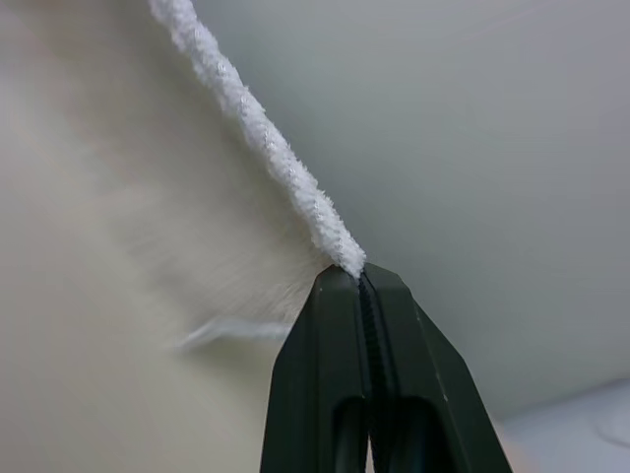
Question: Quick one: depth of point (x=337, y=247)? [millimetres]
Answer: 90

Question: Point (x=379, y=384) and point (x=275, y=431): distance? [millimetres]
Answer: 18

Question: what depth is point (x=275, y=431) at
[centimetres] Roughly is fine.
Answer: 6

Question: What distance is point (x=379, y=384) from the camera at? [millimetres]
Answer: 64

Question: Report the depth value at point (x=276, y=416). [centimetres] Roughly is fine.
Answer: 6

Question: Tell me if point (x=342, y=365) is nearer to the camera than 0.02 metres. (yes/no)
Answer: no

